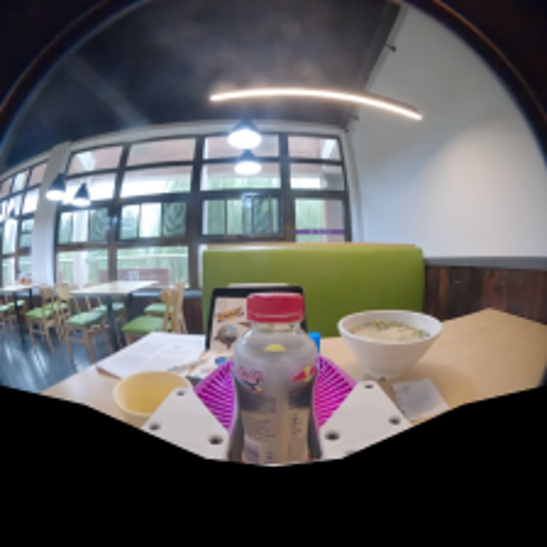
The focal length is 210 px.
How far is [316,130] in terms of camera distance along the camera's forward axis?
9.058ft

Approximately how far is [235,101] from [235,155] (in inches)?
35.21

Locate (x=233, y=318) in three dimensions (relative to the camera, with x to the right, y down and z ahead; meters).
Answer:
(-0.106, 0.118, 0.527)

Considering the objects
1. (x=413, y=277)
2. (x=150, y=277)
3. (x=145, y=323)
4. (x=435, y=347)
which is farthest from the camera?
(x=150, y=277)

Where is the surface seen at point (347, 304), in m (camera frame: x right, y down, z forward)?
(0.396, 0.172, 1.102)

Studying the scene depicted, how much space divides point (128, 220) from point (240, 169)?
1.88 metres

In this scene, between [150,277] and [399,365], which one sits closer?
[399,365]

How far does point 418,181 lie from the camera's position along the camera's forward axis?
1.25 m

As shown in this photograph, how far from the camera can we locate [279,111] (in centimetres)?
258.4

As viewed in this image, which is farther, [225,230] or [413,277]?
[225,230]

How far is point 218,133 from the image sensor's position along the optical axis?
8.944 feet

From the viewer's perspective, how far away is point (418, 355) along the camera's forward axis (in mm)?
250

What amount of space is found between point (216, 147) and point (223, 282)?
263.7cm

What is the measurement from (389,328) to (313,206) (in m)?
2.81

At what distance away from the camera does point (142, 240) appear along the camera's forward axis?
104.14 inches

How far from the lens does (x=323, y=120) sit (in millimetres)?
2675

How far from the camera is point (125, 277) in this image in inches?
102.78

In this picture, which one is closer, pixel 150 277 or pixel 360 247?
pixel 360 247

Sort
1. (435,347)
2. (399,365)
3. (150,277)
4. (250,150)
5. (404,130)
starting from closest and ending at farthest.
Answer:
(399,365)
(435,347)
(404,130)
(250,150)
(150,277)

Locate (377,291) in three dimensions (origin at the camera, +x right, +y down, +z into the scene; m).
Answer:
(0.573, 0.109, 1.096)

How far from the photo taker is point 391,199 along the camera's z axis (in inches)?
69.46

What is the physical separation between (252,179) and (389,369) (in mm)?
3050

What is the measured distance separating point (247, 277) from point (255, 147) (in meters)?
2.59
